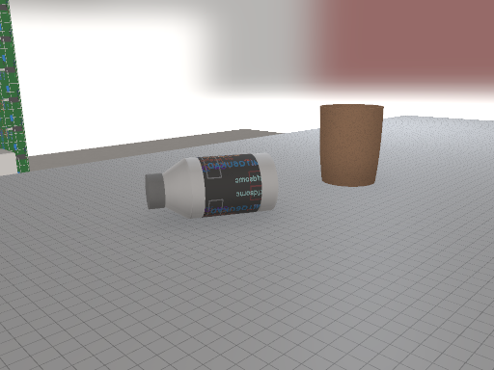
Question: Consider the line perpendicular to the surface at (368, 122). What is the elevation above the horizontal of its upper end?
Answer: about 1°

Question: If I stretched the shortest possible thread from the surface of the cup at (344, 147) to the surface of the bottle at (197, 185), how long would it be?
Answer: about 11 centimeters

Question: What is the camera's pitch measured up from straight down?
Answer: about 76°

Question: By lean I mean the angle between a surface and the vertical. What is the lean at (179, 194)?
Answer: about 2°

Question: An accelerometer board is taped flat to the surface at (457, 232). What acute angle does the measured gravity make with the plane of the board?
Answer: about 90°

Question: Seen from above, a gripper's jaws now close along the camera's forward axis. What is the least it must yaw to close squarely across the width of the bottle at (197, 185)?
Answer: about 18°

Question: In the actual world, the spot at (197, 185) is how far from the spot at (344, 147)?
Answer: about 19 centimeters

